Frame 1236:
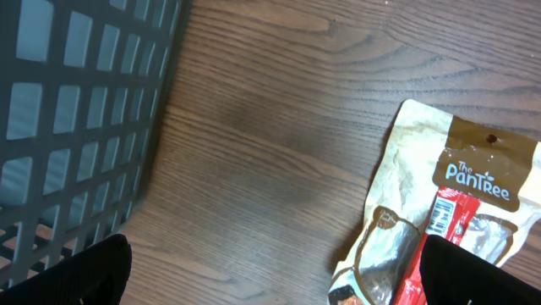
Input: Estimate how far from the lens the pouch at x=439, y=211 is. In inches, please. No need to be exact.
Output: 9 inches
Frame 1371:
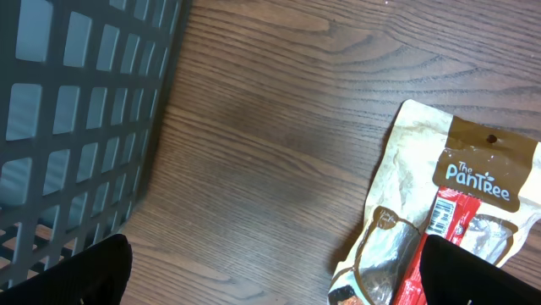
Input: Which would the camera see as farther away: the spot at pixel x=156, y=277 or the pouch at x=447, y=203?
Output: The spot at pixel x=156, y=277
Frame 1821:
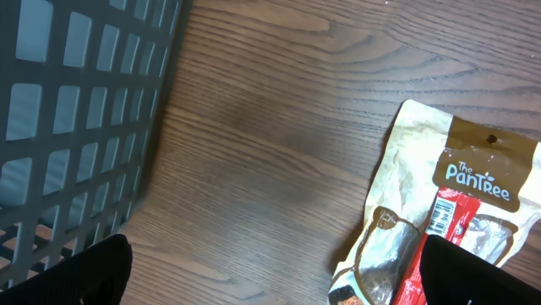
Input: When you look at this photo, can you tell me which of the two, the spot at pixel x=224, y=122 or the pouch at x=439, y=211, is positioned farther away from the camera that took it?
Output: The spot at pixel x=224, y=122
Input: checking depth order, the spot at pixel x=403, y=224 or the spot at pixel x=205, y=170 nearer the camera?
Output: The spot at pixel x=403, y=224
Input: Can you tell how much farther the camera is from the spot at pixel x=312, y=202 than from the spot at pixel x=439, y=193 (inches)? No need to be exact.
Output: 2 inches
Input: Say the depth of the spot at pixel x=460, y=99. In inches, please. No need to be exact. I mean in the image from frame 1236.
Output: 9 inches
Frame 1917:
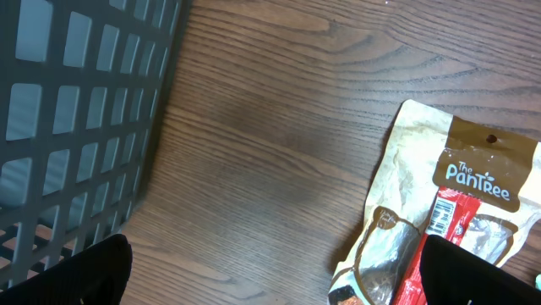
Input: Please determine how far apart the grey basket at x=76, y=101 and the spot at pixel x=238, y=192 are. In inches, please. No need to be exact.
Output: 7 inches
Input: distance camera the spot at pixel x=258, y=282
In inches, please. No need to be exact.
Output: 12 inches
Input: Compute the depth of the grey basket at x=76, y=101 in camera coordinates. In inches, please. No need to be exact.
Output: 6 inches
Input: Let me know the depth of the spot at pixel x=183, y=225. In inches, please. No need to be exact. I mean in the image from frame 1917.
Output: 12 inches
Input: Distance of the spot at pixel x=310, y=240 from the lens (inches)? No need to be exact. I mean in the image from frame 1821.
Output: 11 inches
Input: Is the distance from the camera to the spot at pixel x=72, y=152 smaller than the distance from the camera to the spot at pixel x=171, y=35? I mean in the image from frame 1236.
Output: Yep
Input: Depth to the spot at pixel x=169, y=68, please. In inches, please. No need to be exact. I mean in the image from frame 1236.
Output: 10 inches
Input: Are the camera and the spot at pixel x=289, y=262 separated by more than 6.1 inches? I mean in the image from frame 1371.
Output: Yep
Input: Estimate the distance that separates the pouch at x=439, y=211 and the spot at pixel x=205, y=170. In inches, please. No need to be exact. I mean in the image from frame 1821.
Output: 9 inches
